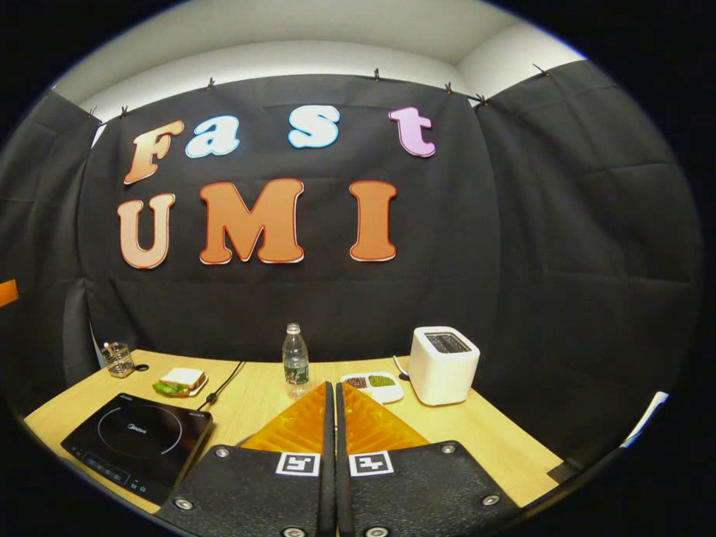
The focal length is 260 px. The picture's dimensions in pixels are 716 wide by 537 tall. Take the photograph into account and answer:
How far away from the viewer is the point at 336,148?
77.5cm

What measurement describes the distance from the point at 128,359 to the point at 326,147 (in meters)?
1.018

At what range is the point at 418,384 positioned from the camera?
0.500 meters

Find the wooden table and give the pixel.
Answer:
[493, 441]

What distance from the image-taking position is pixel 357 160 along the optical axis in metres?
0.789

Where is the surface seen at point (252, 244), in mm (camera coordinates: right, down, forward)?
(-331, -88, 730)

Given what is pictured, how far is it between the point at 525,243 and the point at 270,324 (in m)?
0.999

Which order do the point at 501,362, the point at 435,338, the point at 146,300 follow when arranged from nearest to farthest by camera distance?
the point at 435,338
the point at 146,300
the point at 501,362

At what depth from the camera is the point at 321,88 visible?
30.18 inches

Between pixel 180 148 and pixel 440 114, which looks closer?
pixel 180 148

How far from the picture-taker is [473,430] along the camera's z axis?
356 millimetres

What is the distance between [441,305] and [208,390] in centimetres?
80.1

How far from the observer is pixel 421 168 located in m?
0.833

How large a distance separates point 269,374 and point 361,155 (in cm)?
85.5

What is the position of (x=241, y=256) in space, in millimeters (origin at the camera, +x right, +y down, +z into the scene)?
(-368, -47, 726)

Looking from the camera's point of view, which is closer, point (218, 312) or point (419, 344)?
point (419, 344)

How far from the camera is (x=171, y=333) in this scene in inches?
27.07

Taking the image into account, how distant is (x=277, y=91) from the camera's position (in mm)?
728
